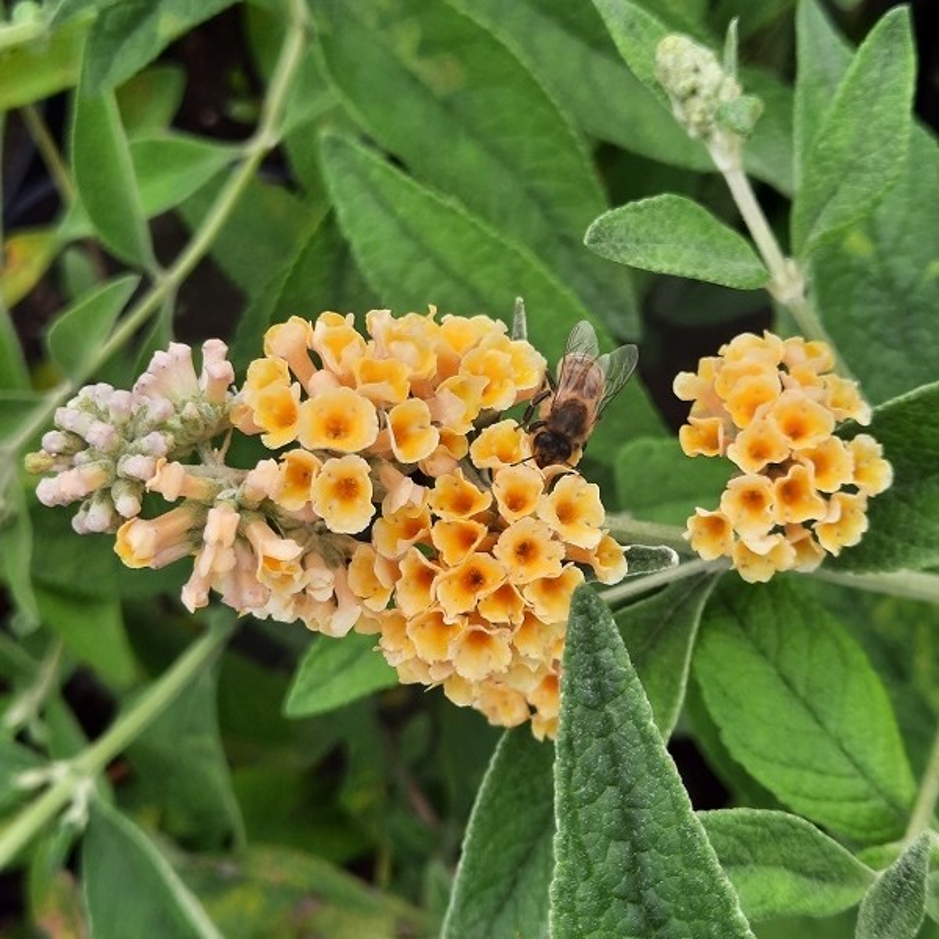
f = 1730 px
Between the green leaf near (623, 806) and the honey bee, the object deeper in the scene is the honey bee.
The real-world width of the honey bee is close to 0.007m.
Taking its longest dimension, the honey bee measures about 0.016m.
